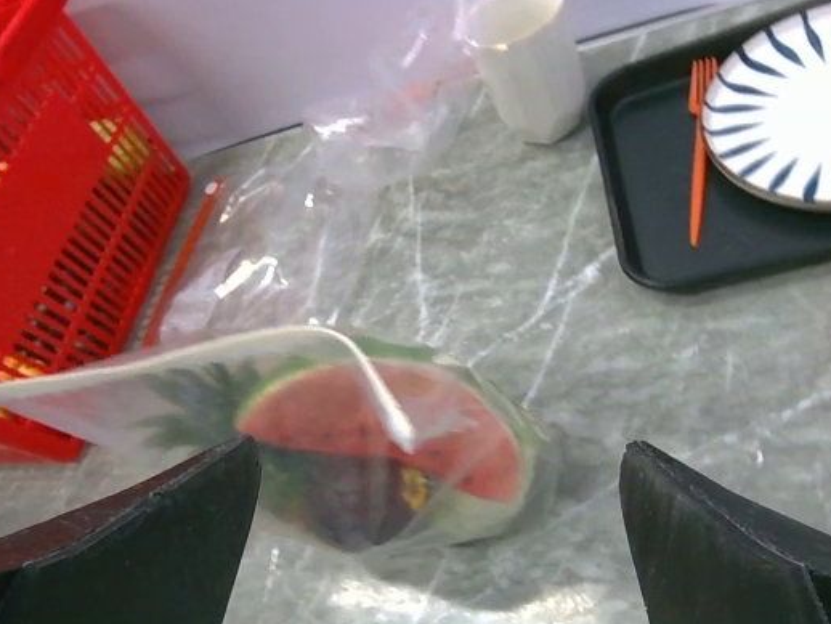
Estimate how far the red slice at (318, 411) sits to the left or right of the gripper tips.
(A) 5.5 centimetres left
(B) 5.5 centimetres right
A
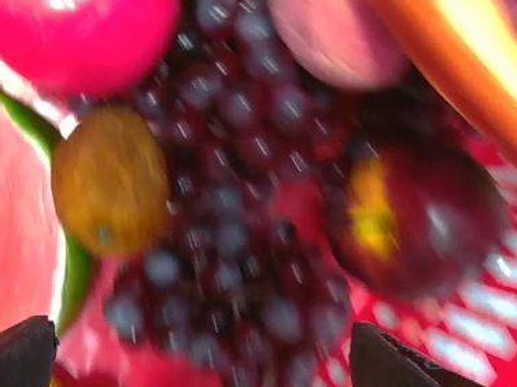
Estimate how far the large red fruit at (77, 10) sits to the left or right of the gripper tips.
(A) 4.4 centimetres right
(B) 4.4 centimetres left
B
